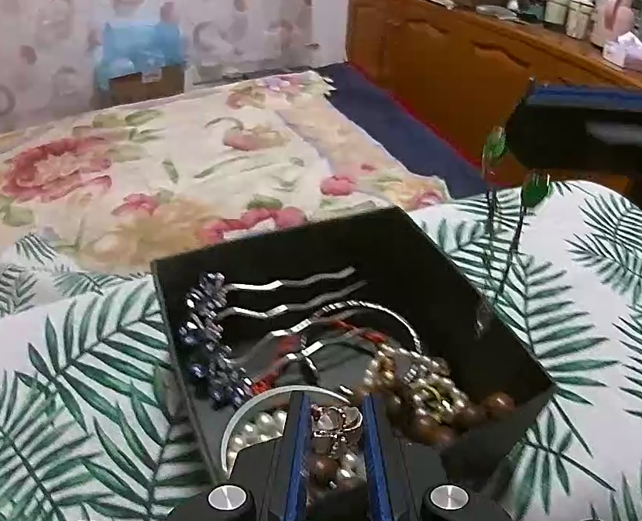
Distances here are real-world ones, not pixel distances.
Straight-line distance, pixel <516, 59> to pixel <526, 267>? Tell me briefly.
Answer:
Somewhere around 1328 mm.
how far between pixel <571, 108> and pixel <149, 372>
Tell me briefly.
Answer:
Roughly 213 mm.
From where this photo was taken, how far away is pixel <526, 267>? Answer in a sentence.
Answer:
The camera is 301 mm from pixel <526, 267>.
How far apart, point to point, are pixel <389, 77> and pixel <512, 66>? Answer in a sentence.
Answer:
I get 683 mm.
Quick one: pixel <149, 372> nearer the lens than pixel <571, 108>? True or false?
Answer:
False
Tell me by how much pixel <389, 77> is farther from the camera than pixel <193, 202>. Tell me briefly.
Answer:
Estimated 1112 mm.
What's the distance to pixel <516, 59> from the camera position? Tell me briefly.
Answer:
Looks like 1348 mm.
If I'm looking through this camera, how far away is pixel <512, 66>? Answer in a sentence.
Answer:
The camera is 1367 mm from pixel <512, 66>.
